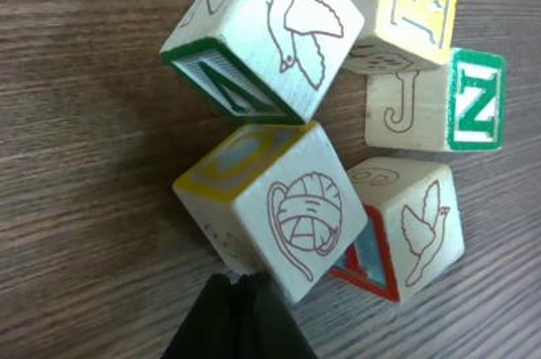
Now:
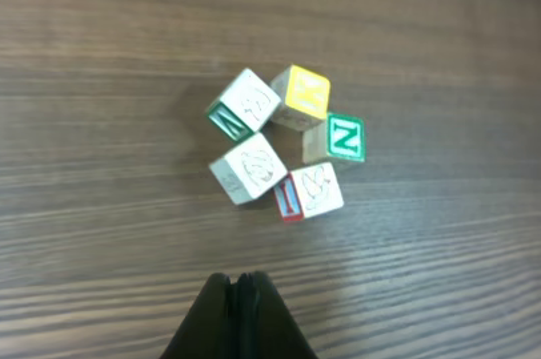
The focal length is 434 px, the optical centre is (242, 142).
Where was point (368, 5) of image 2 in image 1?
out of view
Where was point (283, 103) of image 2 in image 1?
[368, 29]
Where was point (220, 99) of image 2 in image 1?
[216, 27]
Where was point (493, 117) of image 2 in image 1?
out of view
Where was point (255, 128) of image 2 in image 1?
[305, 109]
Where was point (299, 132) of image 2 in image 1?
[362, 76]
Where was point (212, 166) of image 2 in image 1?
[183, 191]
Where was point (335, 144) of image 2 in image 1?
[460, 123]
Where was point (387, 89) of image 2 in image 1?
out of view
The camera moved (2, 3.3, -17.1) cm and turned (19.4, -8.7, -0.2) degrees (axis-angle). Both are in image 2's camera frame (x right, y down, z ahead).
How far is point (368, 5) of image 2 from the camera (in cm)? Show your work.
Match in image 1: out of view, so can't triangulate
Depth by eye ≈ 36.6 cm
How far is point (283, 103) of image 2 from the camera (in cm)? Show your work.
Match in image 1: (368, 29)
Lens distortion: small
With the camera's turn undone = (368, 29) rotated by (-19.4, 8.7, 0.2) degrees = (439, 177)
Parallax in x = 439 - 283 = 156 px
Pixels from centre = 439 - 242 = 197 px
Depth = (focal length × move right - pixels from centre × move ahead) / parallax = (434 × 2 - 197 × (-17.1)) / 156 = (868 - (-3368.7)) / 156 = 4236.7 / 156 = 27.2 cm
